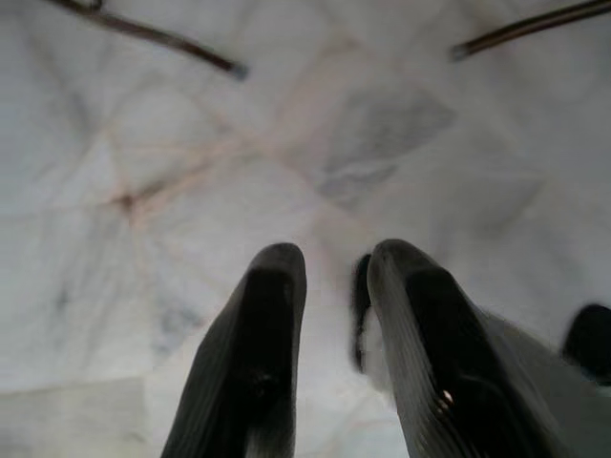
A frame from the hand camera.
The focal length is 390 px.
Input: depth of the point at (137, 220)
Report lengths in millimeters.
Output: It's roughly 700 millimeters from the lens.
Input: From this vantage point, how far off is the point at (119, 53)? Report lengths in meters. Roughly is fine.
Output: I'd estimate 0.79 meters.
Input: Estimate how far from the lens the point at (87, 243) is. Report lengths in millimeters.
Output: About 718 millimeters.
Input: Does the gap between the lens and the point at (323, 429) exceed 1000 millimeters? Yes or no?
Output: No
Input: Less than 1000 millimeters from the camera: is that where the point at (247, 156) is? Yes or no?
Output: Yes
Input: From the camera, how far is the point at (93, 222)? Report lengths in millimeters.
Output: About 723 millimeters from the camera.
